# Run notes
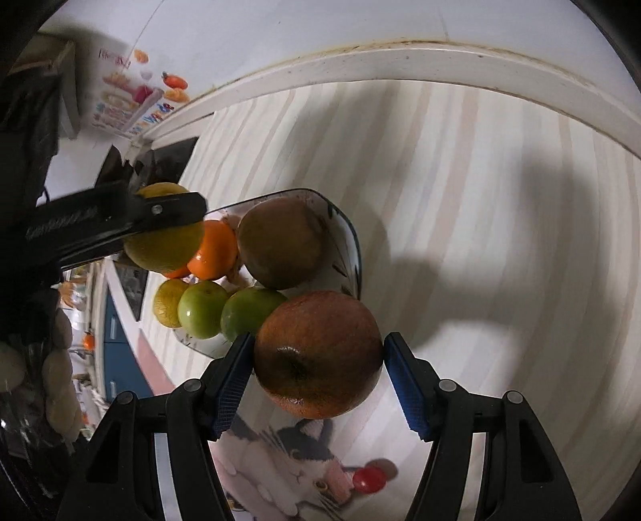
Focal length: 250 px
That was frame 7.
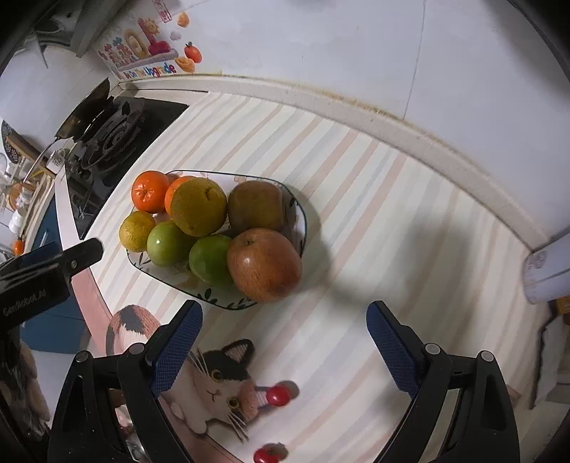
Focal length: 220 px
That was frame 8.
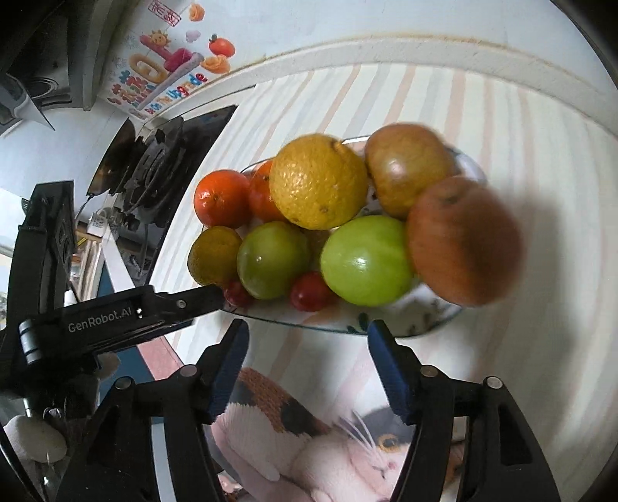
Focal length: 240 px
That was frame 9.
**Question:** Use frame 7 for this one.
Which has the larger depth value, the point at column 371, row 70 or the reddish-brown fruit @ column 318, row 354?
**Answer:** Of the point at column 371, row 70 and the reddish-brown fruit @ column 318, row 354, the camera is farther from the point at column 371, row 70.

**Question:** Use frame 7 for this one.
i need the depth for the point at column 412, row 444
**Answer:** From where the picture was taken, the point at column 412, row 444 is about 141mm away.

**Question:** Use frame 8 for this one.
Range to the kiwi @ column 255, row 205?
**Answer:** The range from the camera to the kiwi @ column 255, row 205 is 202mm.

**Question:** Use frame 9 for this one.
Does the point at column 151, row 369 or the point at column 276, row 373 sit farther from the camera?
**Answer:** Between the point at column 276, row 373 and the point at column 151, row 369, the one that lies farther from the camera is the point at column 151, row 369.

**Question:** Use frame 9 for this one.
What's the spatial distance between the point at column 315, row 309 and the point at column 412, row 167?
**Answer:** A string stretched from the point at column 315, row 309 to the point at column 412, row 167 would measure 109mm.

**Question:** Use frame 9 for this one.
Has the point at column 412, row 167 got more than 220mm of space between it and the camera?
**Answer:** no

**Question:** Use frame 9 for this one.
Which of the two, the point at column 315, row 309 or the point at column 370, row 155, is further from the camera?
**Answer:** Ranking the point at column 315, row 309 and the point at column 370, row 155 by depth, the farther comes out as the point at column 315, row 309.

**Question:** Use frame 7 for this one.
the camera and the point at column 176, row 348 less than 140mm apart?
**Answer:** no

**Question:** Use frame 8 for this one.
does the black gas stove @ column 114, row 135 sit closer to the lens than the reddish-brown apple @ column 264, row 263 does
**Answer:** no

